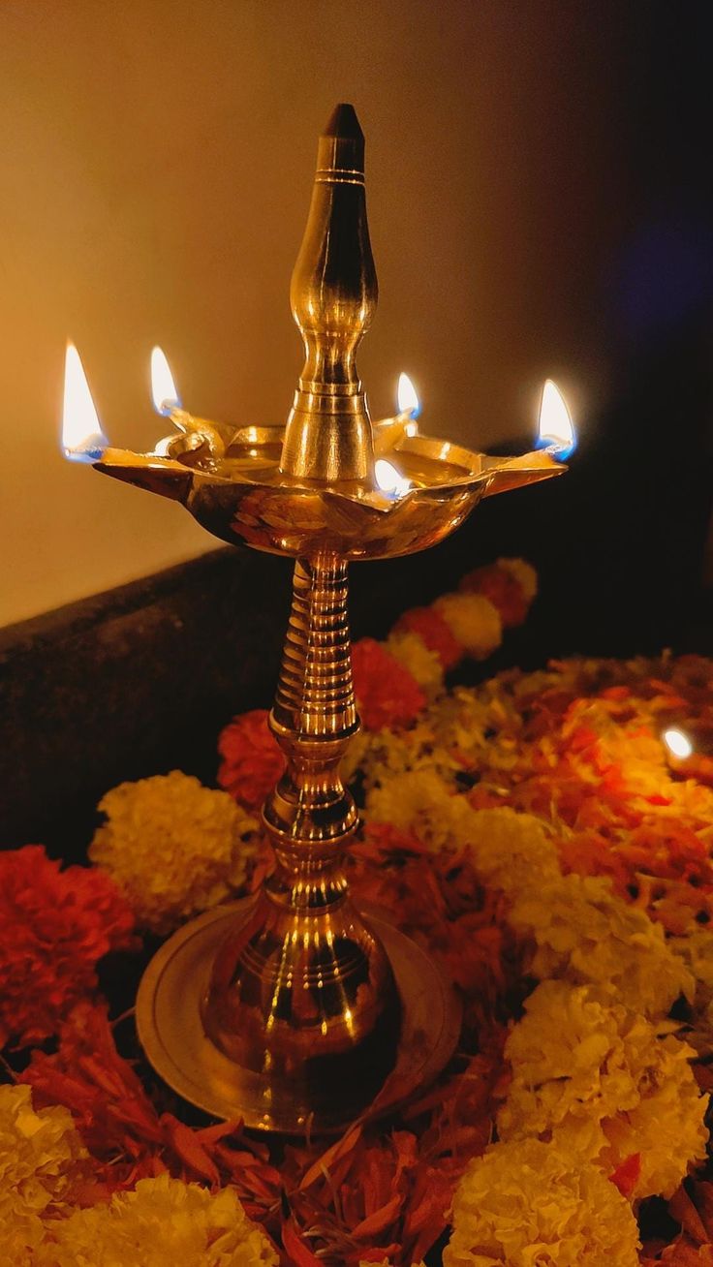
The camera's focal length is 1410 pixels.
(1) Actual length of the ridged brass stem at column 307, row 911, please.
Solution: It's about 19.8 cm long.
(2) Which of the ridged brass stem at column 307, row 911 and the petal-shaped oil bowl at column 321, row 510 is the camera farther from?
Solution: I'd go with the ridged brass stem.
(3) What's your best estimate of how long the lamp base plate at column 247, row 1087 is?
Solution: It's about 11.8 cm long.
